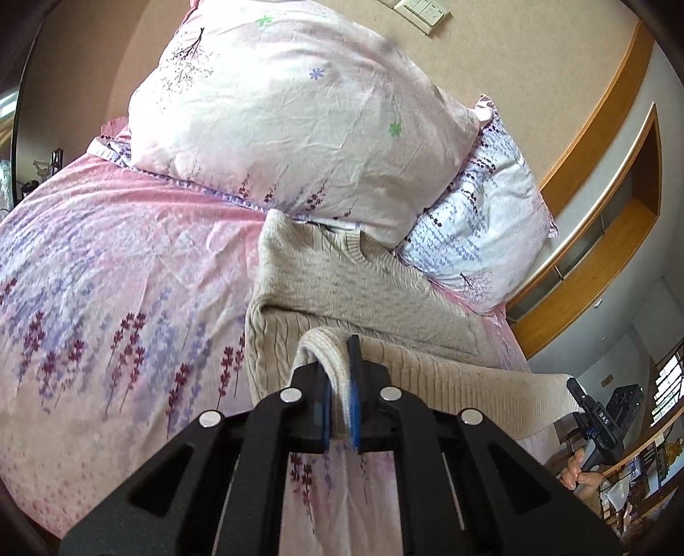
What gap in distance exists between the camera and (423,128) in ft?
1.134

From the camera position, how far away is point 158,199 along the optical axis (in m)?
0.269

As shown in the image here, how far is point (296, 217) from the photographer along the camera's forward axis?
40.4 centimetres

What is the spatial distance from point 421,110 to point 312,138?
178mm

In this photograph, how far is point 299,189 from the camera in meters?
0.346

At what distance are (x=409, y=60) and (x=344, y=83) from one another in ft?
0.407

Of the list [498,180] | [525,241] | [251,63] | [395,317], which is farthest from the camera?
[525,241]

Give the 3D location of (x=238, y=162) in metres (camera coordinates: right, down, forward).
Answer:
(-0.129, -0.148, 0.291)

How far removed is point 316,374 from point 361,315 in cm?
24.0

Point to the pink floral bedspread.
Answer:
(107,278)

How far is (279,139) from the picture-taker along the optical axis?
0.948 feet

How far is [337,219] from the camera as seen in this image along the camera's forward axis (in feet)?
1.366

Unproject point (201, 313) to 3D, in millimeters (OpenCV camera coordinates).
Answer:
(-126, 31, 214)

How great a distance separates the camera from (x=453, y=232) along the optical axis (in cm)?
47.6

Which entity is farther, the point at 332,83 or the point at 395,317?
the point at 395,317

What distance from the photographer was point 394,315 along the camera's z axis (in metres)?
0.383

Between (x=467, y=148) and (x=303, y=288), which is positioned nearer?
(x=303, y=288)

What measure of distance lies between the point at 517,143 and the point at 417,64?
32.0cm
